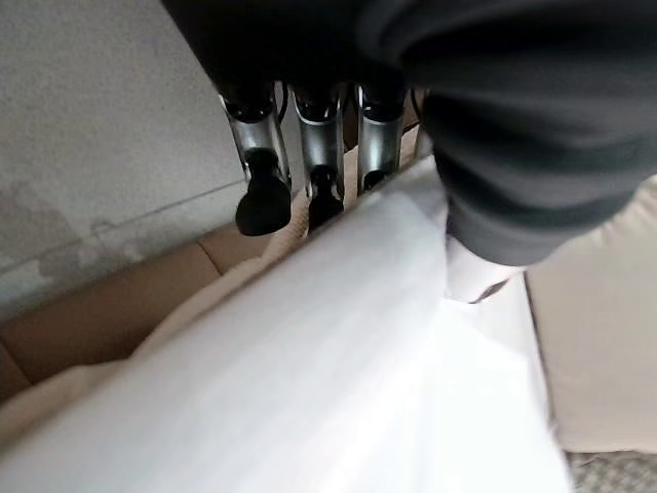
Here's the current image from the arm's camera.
Tell me which of pixel (147,136) and pixel (470,187) is more distant from the lens. -> pixel (147,136)
How far off is pixel (583,223) from pixel (179,19)? [cm] Spell it out. -> twelve centimetres
Which is nearer to us in this shot, pixel (306,115) or pixel (240,362)? -> pixel (240,362)
does the camera sit more than 4 centimetres from pixel (179,19)
(yes/no) -> yes
what depth is pixel (284,387) at
[cm] Spell it out. -> eleven centimetres
Let me know the depth of pixel (583,223). [cm] Spell it out. -> nine centimetres
Based on this photo, what's the distance between pixel (470,187) and pixel (284,387)? [cm] Spell it out. -> eight centimetres
What is the Euclidean distance between pixel (240,362) and pixel (306,115)? [cm] Spell it out. -> ten centimetres
